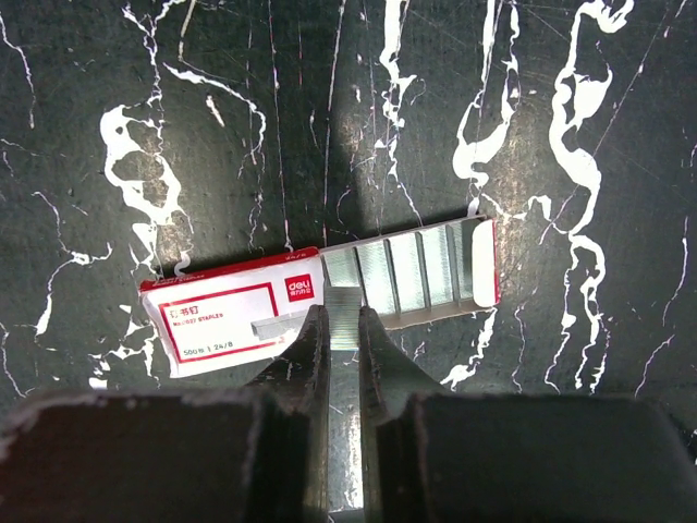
**Question:** Distance from camera to the spot at pixel column 346, row 409: does it exceed 0.3 m?
A) No
B) Yes
**Answer:** A)

**Question:** What is the depth value of the spot at pixel column 587, row 360?
A) 0.103 m
B) 0.424 m
C) 0.209 m
D) 0.051 m
**Answer:** C)

**Question:** Find out if the spot at pixel column 160, row 130 is farther than 0.3 m from the camera
A) No
B) Yes
**Answer:** A)

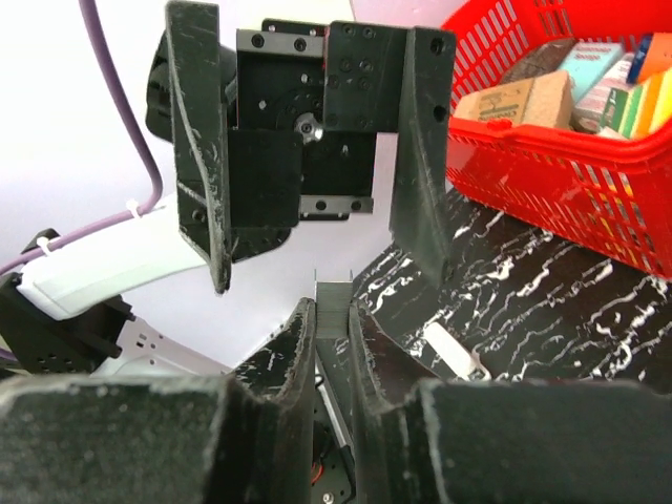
**Question:** Distance from camera to the spot at pixel column 303, row 445: does it exceed 0.2 m?
A) Yes
B) No
**Answer:** B)

**Question:** What is the depth value of the spot at pixel column 44, row 287?
A) 0.343 m
B) 0.539 m
**Answer:** A)

**Question:** Find out if the spot at pixel column 185, row 82 is farther than 0.3 m from the camera
A) Yes
B) No
**Answer:** B)

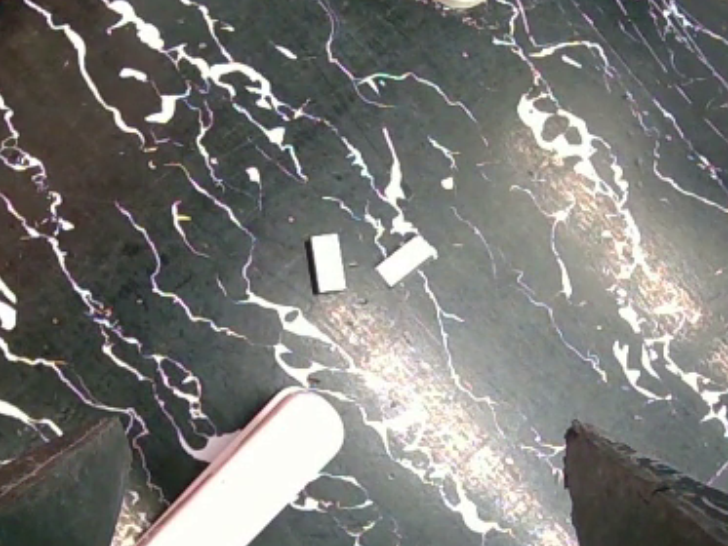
**Question:** Distance from camera to the spot at pixel column 178, row 110: does it exceed 0.2 m?
A) No
B) Yes
**Answer:** B)

**Question:** What is the depth value of the spot at pixel column 719, row 258?
A) 0.388 m
B) 0.186 m
**Answer:** A)

**Question:** Find out if the spot at pixel column 219, row 41 is farther than 0.7 m from the camera
A) No
B) Yes
**Answer:** A)

